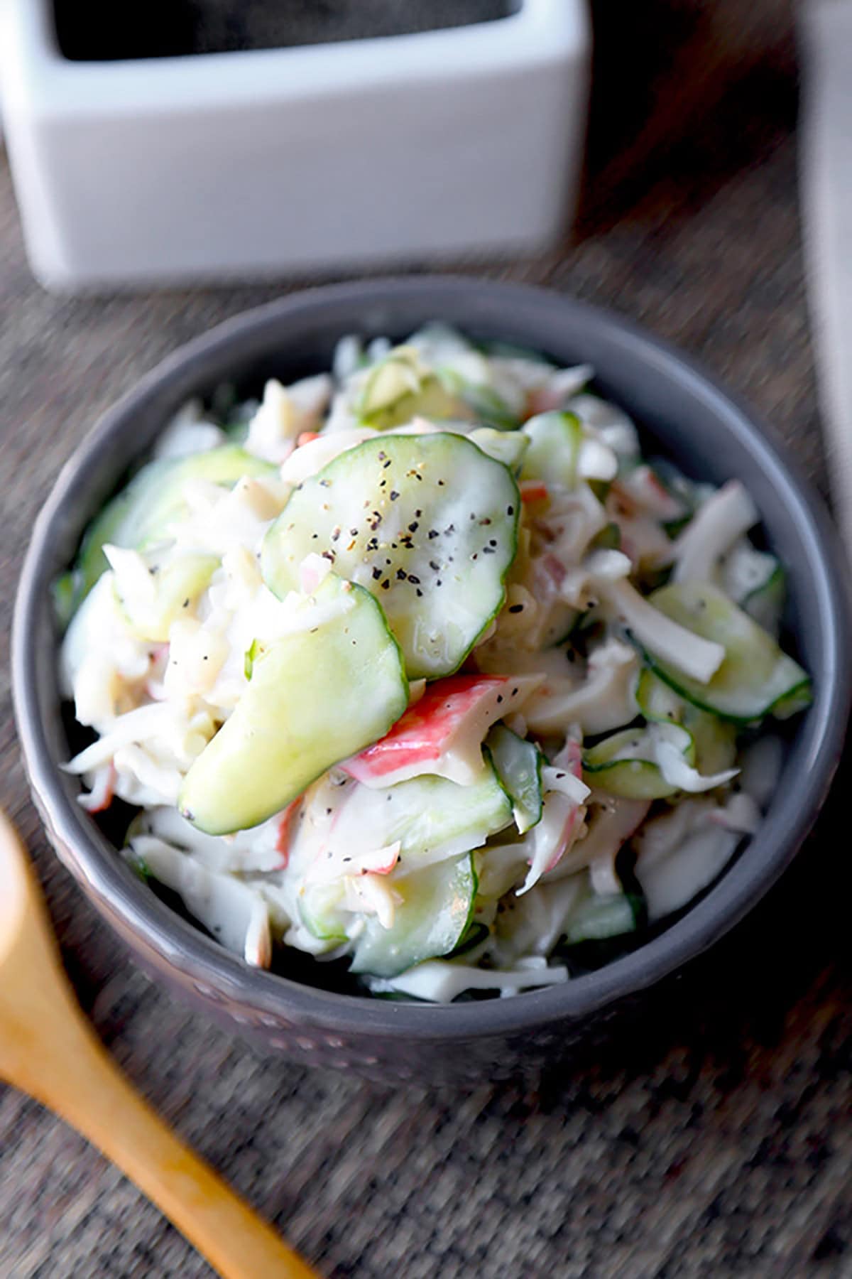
Input: Given the creamy salad and the point at (233, 130), return the one closer to the camera. Reply in plain English.
Output: The creamy salad is closest.
Input: From the camera's viewpoint, is the point at (98, 220) closer in than the point at (667, 1082)? Reply YES or NO.
Output: NO
Input: What is the depth value of the cucumber slice at (299, 711), in centimetres? Reply in plain English.
Output: I'd say 30.9 cm.
Input: distance from camera to the point at (549, 430), in centimetres? Reply in plain English.
Output: Close to 35.5 cm.
